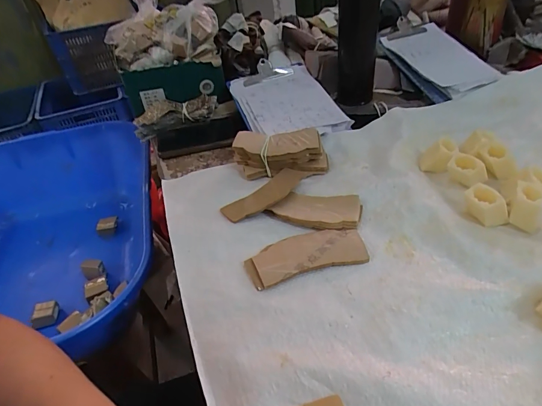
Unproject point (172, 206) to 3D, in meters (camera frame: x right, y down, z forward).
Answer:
(-0.121, 0.004, 0.438)

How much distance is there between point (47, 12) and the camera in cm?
176.6

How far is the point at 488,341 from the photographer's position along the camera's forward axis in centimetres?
27.7

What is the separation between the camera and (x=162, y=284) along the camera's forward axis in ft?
4.33

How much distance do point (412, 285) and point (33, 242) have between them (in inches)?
32.77

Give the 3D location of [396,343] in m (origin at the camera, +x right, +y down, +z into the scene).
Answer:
(0.102, 0.114, 0.282)

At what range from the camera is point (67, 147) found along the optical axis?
2.787 ft

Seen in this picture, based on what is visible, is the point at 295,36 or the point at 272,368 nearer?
the point at 272,368

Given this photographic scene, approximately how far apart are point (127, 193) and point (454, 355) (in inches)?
31.19

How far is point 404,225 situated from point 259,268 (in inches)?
6.42

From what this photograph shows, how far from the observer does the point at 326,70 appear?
64.8 cm

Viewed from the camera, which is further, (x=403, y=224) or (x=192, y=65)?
(x=192, y=65)

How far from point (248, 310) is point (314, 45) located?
53.9cm

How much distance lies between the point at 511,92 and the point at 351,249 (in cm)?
47.7

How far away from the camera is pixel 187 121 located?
24.22 inches

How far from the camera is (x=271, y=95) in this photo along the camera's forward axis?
0.59 m

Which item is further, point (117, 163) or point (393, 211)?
point (117, 163)

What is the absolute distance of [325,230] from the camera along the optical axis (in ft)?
1.25

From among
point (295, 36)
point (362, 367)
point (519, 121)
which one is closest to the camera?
point (362, 367)

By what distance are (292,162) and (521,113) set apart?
0.39 metres

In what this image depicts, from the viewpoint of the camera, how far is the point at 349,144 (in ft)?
1.67

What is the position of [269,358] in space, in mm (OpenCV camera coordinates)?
(-1, 123, 279)

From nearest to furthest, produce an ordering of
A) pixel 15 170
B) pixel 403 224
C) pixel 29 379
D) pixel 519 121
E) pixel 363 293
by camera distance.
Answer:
pixel 29 379, pixel 363 293, pixel 403 224, pixel 519 121, pixel 15 170
